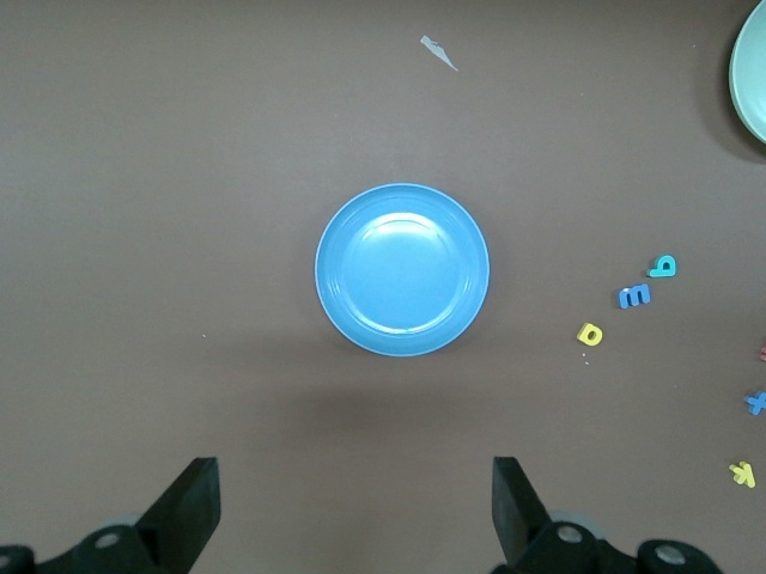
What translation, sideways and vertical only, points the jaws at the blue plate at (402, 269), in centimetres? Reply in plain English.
Needs 3 cm to the right and 6 cm up to point at the blue plate.
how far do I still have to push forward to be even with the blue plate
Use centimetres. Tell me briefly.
Looks like 39 cm.
